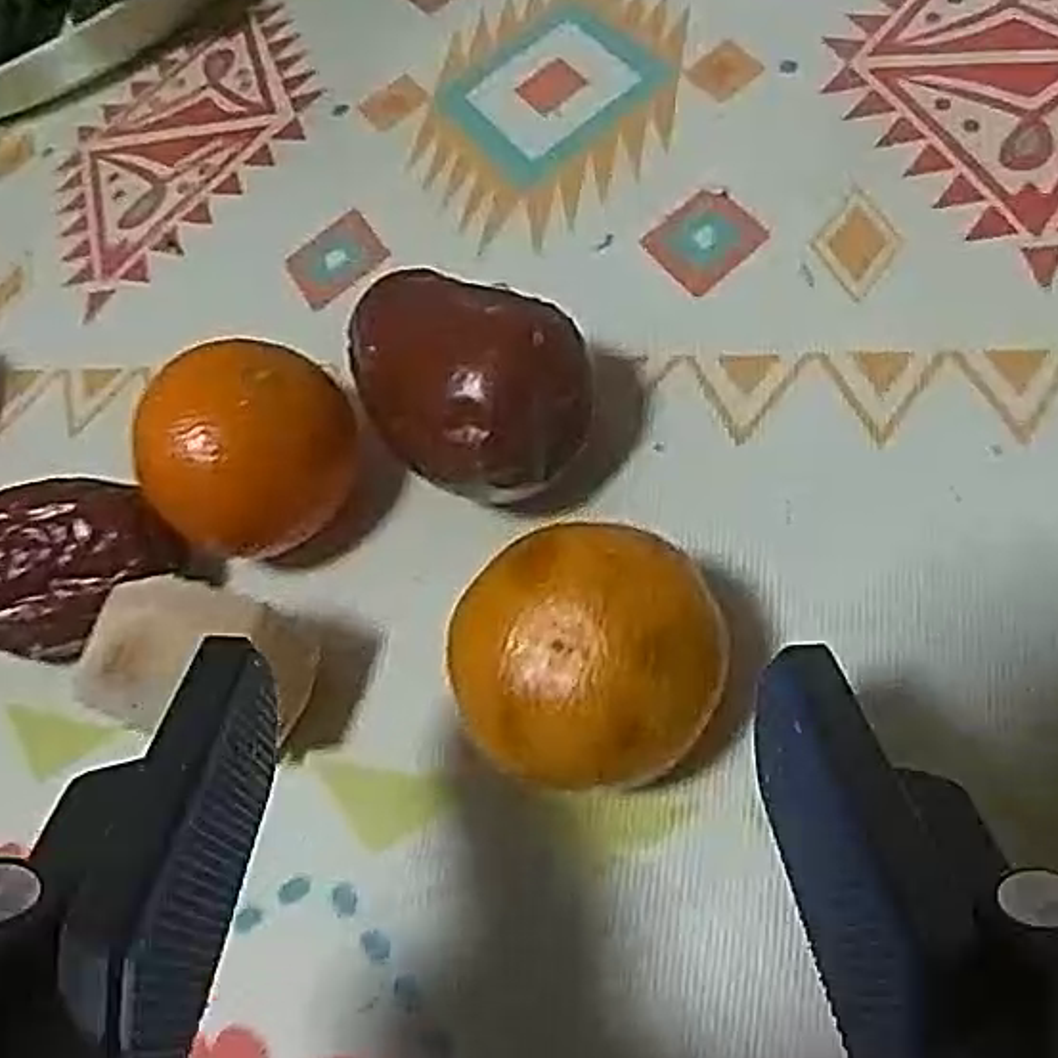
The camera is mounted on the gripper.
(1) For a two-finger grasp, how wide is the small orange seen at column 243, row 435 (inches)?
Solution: Approximately 1.3 in.
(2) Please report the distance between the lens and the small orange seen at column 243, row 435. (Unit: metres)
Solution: Approximately 0.165 m.
